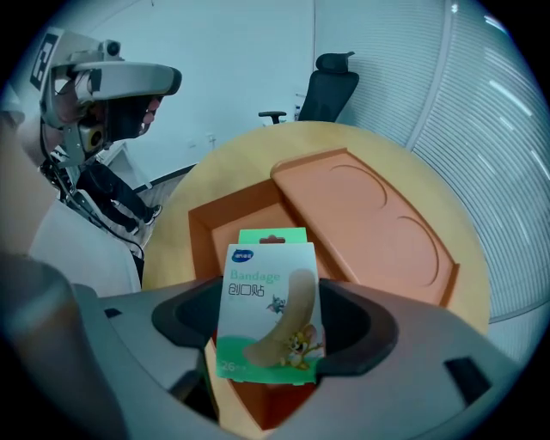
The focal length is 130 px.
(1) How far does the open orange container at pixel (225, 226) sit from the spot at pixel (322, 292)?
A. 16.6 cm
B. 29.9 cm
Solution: A.
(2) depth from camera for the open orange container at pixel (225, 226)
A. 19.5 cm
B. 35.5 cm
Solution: A.
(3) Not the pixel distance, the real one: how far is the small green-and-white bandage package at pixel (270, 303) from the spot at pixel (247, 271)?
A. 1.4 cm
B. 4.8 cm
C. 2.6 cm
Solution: C.
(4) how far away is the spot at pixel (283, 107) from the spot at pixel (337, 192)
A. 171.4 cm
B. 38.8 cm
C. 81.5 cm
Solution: A.
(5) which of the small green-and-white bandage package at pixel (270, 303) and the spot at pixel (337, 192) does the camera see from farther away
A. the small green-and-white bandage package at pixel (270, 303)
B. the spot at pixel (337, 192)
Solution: B.
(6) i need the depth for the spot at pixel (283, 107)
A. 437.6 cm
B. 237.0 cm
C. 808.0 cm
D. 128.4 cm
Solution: D.
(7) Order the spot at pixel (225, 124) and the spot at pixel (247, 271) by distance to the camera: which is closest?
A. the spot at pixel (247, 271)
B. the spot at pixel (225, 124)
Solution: A.
